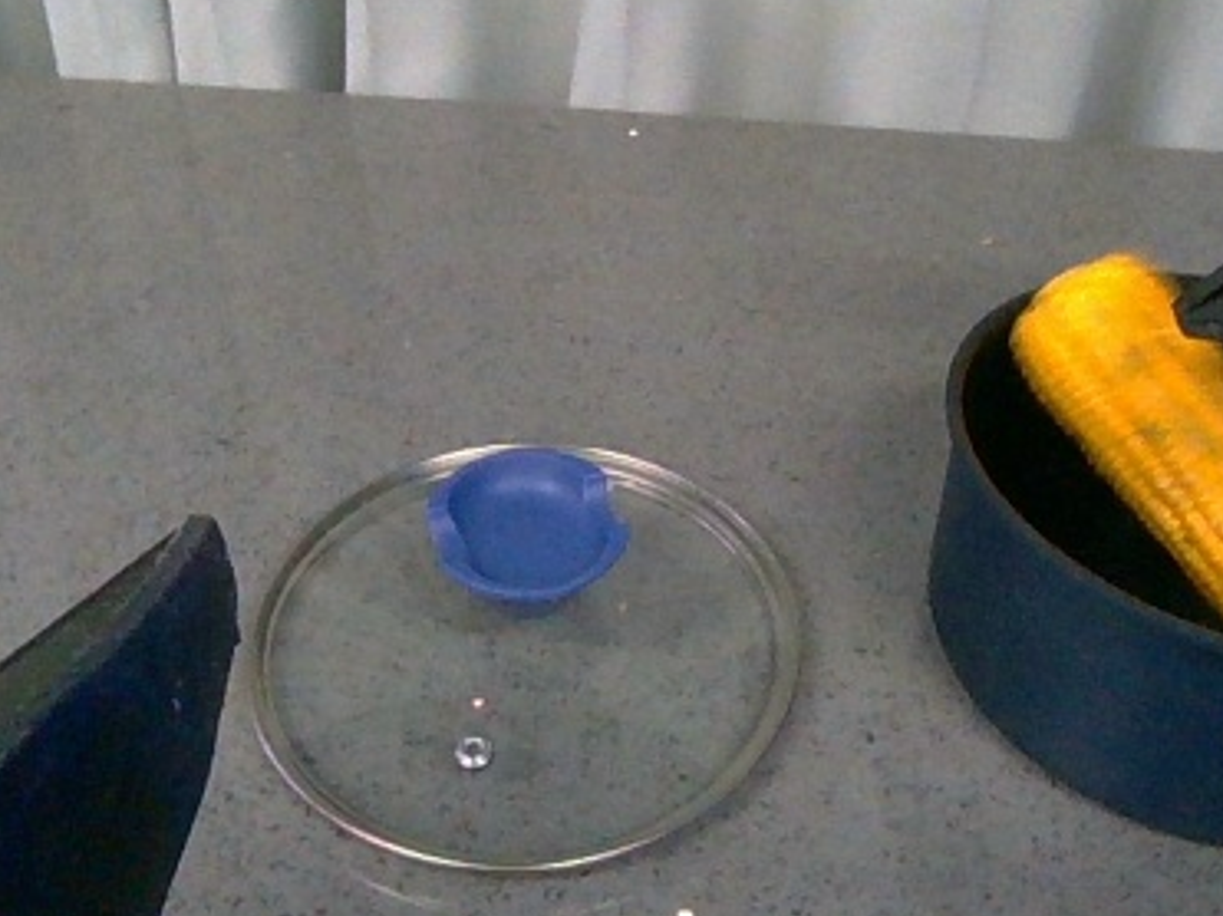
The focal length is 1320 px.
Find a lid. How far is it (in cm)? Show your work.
Pixel: (479, 729)
Endpoints: (258, 660), (796, 660)
Apparent span = 796 - 258 = 538 px
True span ≈ 16.4 cm
Depth = focal length × true span / apparent span = 1320 × 16.4 / 538 = 40.2 cm
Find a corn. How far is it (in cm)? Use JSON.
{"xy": [1152, 400], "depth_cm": 37.5}
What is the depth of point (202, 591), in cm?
9.5
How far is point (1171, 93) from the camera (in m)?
0.716
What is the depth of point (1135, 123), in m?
0.737
